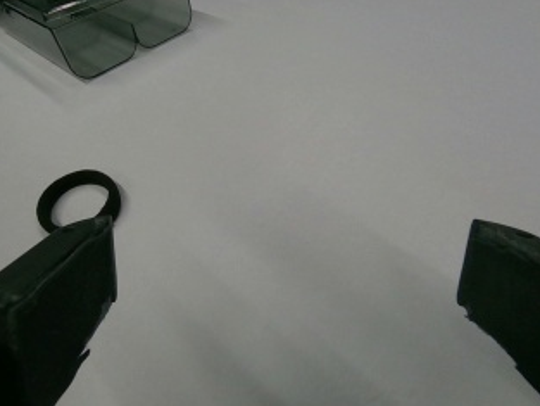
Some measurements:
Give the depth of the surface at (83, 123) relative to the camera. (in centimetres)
Depth: 25.0 centimetres.
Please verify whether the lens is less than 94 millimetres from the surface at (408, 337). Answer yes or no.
No.
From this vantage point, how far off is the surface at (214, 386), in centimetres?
About 13.2 centimetres from the camera.
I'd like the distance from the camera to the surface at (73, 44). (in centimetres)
Close to 26.9 centimetres.
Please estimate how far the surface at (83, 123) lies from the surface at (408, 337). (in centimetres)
Straight line: 23.4 centimetres.
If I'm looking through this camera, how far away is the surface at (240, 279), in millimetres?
Looks like 160 millimetres.
